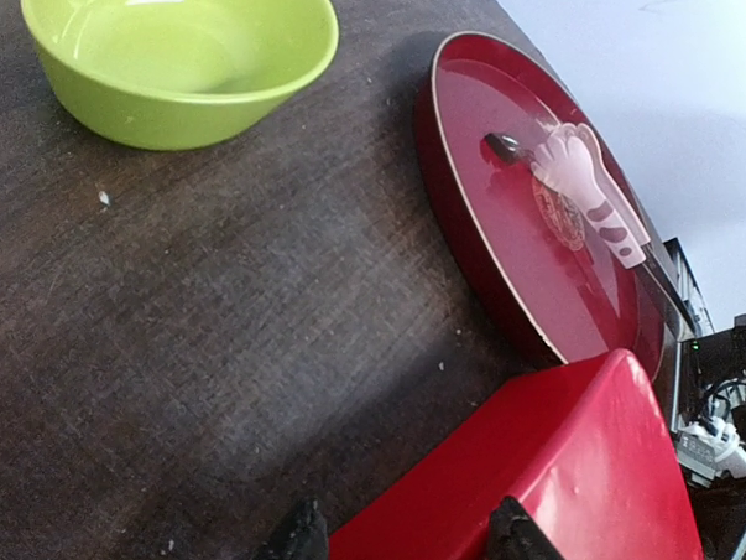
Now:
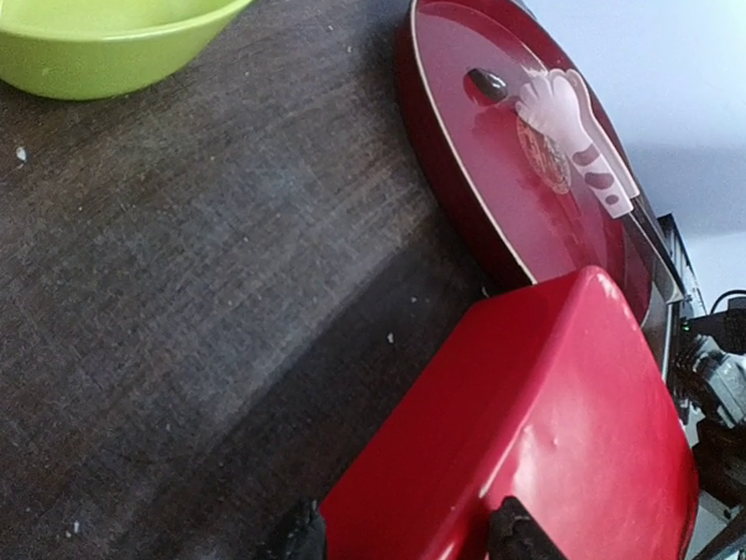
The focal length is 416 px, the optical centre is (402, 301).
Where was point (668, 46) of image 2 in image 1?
[668, 77]
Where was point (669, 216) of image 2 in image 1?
[675, 240]
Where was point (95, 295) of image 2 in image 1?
[186, 332]
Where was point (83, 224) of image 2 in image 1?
[170, 266]
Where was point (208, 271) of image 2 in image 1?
[286, 310]
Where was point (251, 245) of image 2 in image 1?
[322, 286]
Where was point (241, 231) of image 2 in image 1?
[312, 273]
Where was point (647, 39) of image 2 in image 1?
[648, 71]
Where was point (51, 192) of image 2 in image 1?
[136, 235]
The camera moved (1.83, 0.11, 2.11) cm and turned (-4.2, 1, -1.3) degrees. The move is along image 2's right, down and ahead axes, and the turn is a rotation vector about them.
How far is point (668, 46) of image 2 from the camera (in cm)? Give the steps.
Match in image 1: (668, 77)
Lens distortion: too large to triangulate
Depth ≈ 38.8 cm
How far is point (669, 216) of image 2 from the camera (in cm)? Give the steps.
Match in image 1: (675, 240)
Lens distortion: too large to triangulate
Depth ≈ 55.2 cm
